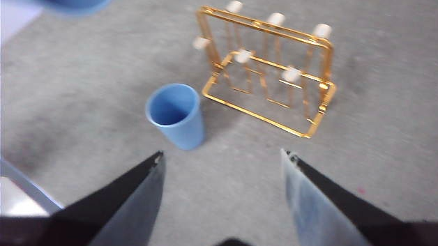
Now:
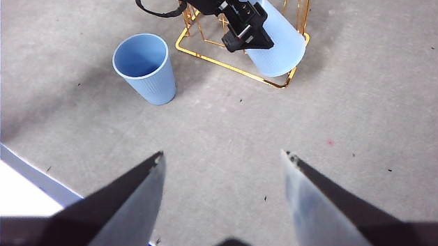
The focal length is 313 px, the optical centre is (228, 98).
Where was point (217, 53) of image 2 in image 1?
[244, 100]
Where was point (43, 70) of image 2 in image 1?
[82, 117]
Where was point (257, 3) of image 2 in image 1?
moved
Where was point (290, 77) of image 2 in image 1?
[317, 122]
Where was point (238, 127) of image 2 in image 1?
[266, 174]
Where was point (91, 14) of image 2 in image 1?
[128, 65]
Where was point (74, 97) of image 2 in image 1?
[109, 142]
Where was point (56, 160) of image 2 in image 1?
hidden
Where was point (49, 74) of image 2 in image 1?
[87, 120]
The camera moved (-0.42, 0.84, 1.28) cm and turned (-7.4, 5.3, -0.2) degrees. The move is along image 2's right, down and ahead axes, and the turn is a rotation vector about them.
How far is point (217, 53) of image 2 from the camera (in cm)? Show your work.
In image 1: (244, 100)
Lens distortion: small
Corrected for the turn = (244, 100) rotated by (7.4, -5.3, 0.2) degrees = (215, 59)
Parallax in y = 59 - 53 = 6 px, too small to triangulate
Depth ≈ 58.8 cm
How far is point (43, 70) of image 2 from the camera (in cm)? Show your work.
In image 1: (82, 117)
Lens distortion: small
Corrected for the turn = (82, 117) rotated by (7.4, -5.3, 0.2) degrees = (45, 76)
Parallax in y = 76 - 70 = 6 px, too small to triangulate
Depth ≈ 60.1 cm
